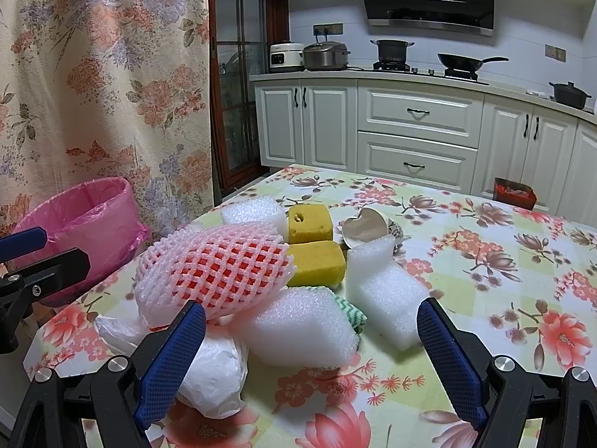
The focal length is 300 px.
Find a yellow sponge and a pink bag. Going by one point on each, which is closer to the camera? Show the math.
Yellow sponge: at (308, 219), depth: about 36.6 cm
Pink bag: at (94, 215), depth: about 29.5 cm
Comparison: 29.5 < 36.6
Closer: pink bag
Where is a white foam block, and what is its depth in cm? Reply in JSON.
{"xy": [300, 327], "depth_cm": 17.2}
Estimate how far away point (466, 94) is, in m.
1.31
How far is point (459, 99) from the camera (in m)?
1.34
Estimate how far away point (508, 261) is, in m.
0.32
